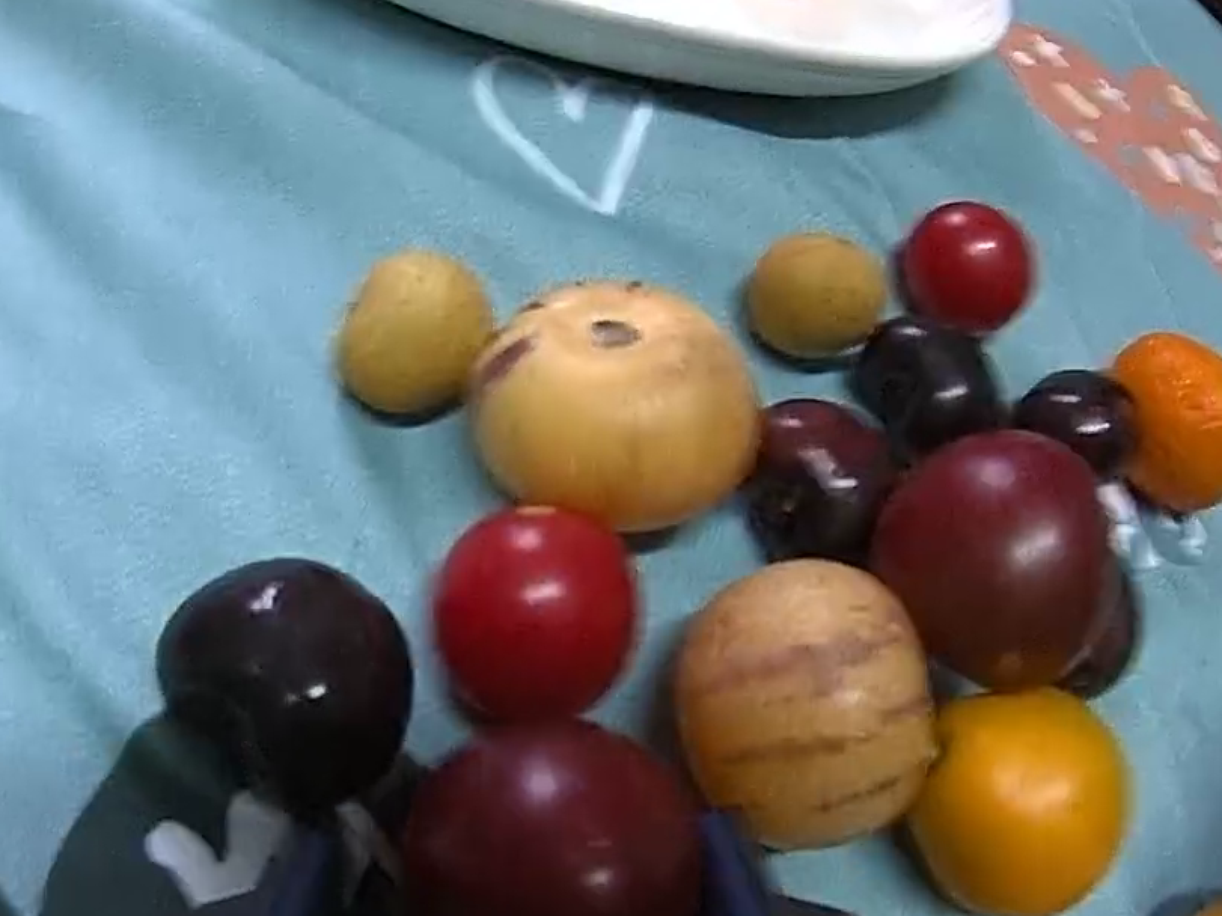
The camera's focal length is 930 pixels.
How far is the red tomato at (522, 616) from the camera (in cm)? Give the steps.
Physical span ≈ 2.8 cm
Edges: (433, 616), (639, 616)
Span in pixels = 639 − 433 = 206 px
Depth = focal length × physical span ÷ span in pixels = 930 × 2.8 ÷ 206 = 12.6 cm
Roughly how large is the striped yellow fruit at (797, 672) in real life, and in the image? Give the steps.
Physical span ≈ 3.9 cm
Edges: (778, 563), (827, 845)
Span in pixels = √((827 − 778)² + (845 − 563)²) = 286 px
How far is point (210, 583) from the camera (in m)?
0.122
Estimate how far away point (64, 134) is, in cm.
16.6
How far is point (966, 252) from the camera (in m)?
0.173
